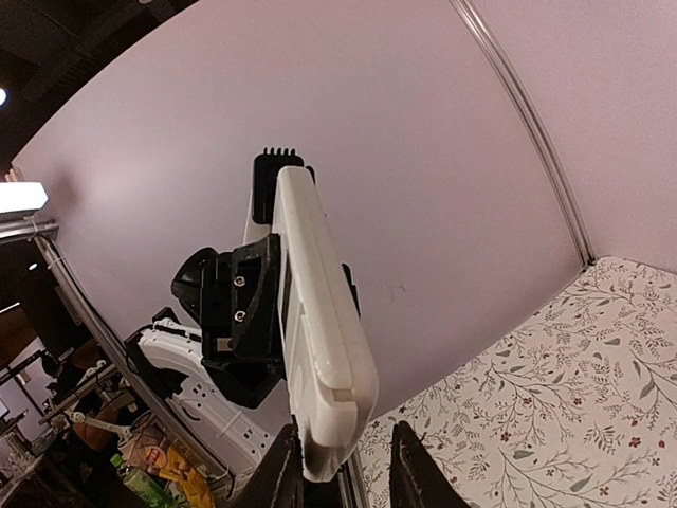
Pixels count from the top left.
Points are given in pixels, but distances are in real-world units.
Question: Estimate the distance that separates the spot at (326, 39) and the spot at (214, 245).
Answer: The distance is about 45.8 cm.

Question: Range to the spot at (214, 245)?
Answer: Its depth is about 66.4 cm.

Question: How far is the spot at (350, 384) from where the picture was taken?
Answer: About 7.9 cm.

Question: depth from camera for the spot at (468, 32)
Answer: It's 65.4 cm away.

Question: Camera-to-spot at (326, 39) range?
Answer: I'd say 62.6 cm.

